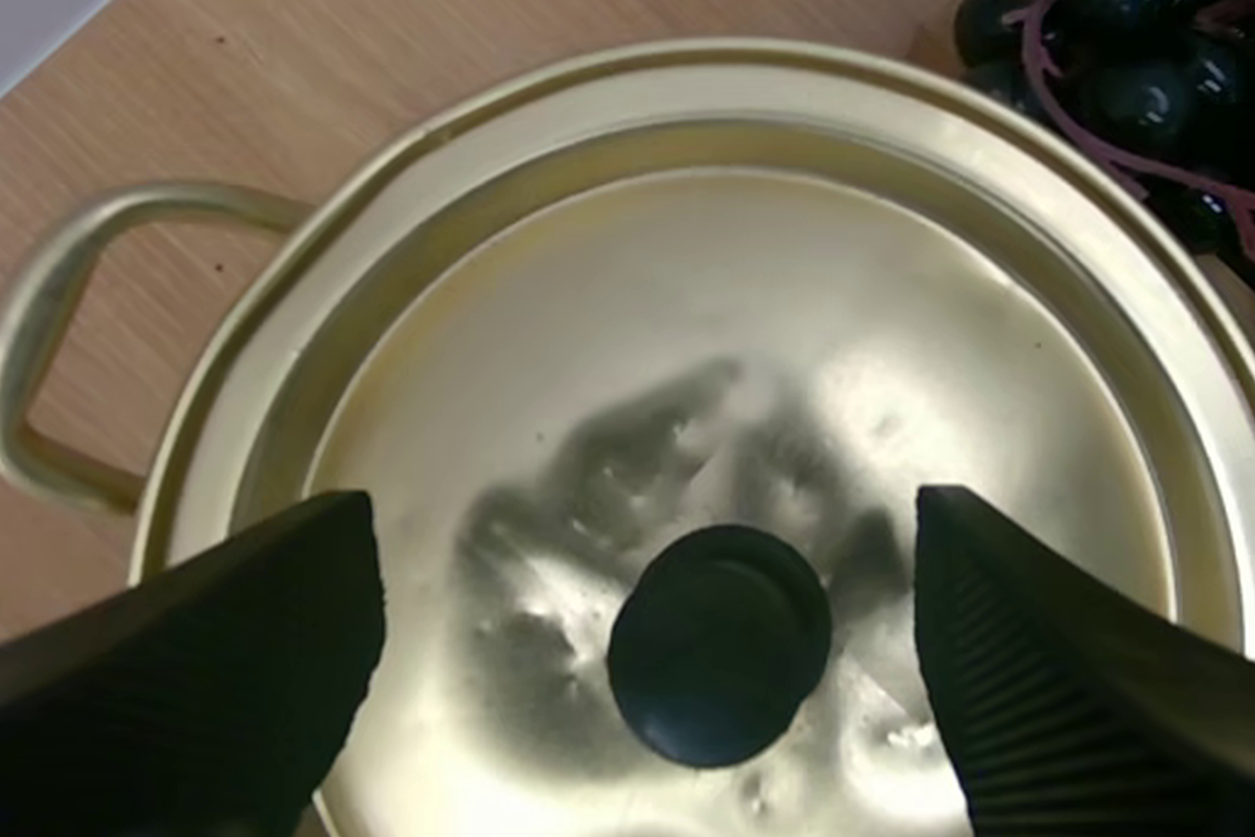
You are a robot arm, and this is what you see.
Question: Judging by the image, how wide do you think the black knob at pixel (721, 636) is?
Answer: 2.3 centimeters

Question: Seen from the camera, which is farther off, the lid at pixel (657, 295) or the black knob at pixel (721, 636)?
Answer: the lid

